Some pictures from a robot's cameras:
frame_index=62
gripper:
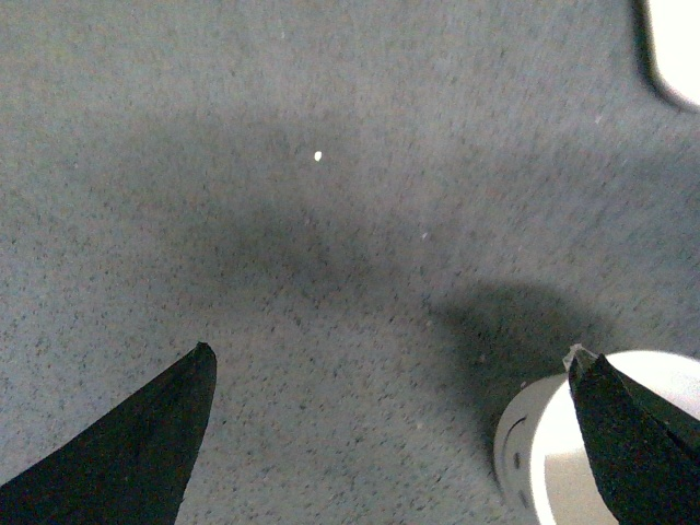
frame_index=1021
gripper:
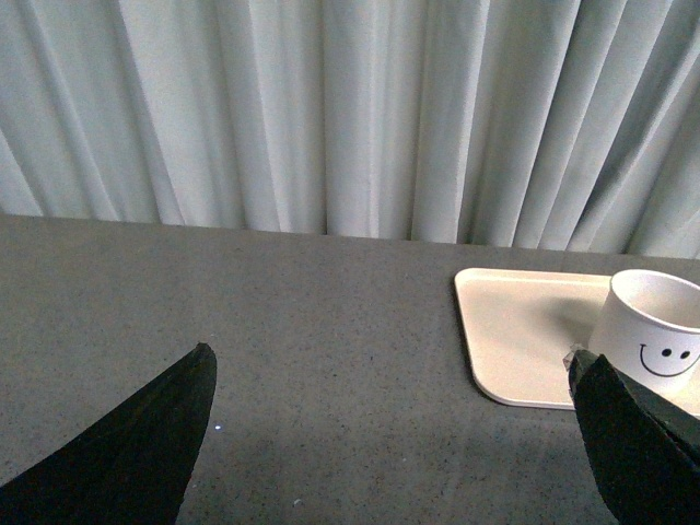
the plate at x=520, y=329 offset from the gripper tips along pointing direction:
0.311 m.
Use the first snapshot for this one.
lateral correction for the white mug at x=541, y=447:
Right.
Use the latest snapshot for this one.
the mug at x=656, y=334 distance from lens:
0.357 m.
